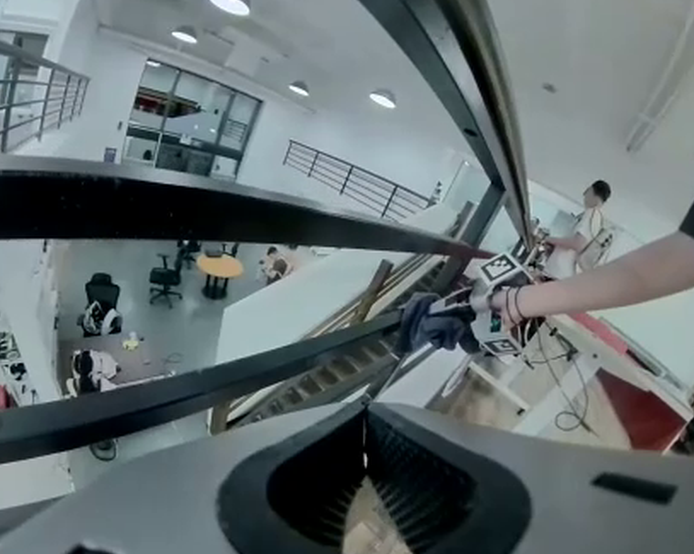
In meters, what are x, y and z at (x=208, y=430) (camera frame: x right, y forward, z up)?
(-1.953, 3.097, -2.144)

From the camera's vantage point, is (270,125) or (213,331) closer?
(213,331)

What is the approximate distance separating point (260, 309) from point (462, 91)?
2.61 m

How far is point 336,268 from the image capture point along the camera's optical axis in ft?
10.16

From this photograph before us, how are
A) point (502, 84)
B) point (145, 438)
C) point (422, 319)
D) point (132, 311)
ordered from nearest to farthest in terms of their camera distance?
point (502, 84) → point (422, 319) → point (145, 438) → point (132, 311)

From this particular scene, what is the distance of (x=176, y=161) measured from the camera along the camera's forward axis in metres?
6.58

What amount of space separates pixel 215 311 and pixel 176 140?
17.128ft

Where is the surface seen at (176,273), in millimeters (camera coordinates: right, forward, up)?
(-3469, 4761, 62)

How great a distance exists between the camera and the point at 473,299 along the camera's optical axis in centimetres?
41.5

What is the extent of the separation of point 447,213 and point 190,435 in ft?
18.24

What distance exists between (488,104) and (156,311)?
5885 millimetres

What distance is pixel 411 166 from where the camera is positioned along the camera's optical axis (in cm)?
604.5

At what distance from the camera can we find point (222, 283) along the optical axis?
5915 millimetres

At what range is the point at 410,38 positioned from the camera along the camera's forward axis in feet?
0.55

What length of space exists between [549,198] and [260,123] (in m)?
8.46

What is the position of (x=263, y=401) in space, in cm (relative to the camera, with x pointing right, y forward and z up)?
(-119.7, 339.0, -176.4)

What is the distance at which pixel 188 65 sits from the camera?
5.02 m

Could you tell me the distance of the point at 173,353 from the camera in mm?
3945

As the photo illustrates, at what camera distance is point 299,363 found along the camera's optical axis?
35.0cm

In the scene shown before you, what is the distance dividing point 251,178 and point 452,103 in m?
9.27

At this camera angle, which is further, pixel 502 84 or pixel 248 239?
pixel 502 84

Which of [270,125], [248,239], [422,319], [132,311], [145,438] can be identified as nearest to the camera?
[248,239]

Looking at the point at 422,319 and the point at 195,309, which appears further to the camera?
the point at 195,309
